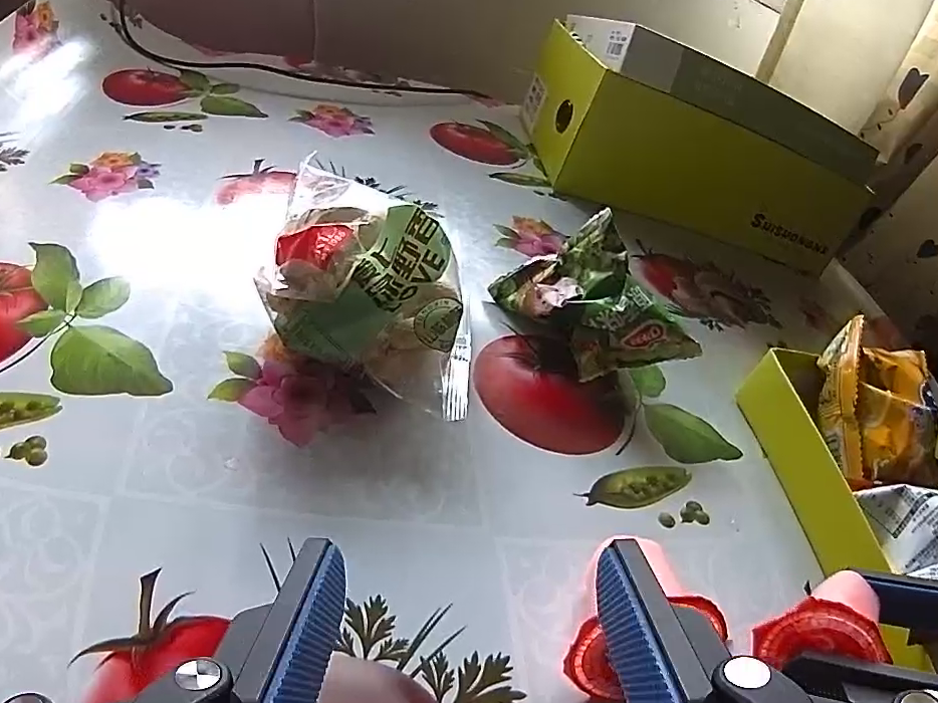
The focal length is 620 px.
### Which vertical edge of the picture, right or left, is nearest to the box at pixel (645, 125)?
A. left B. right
B

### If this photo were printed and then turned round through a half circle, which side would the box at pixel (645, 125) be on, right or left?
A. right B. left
B

